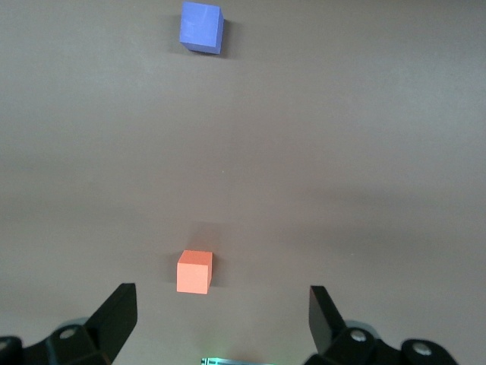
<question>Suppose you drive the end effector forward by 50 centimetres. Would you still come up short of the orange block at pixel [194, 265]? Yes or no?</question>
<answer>No.</answer>
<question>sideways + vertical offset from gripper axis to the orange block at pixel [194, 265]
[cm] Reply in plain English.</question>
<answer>It's 8.3 centimetres to the left and 14.5 centimetres down in the gripper's frame.</answer>
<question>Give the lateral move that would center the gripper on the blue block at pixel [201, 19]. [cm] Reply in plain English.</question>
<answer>It's 5.4 centimetres to the left.</answer>
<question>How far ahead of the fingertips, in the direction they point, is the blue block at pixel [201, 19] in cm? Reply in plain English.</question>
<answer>Looks like 33.2 centimetres.</answer>
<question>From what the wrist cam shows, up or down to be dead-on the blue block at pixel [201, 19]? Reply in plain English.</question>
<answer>Up, in the image.</answer>
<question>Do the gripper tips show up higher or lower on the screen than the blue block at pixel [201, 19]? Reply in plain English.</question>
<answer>In the photo, the gripper tips appear lower than the blue block at pixel [201, 19].</answer>
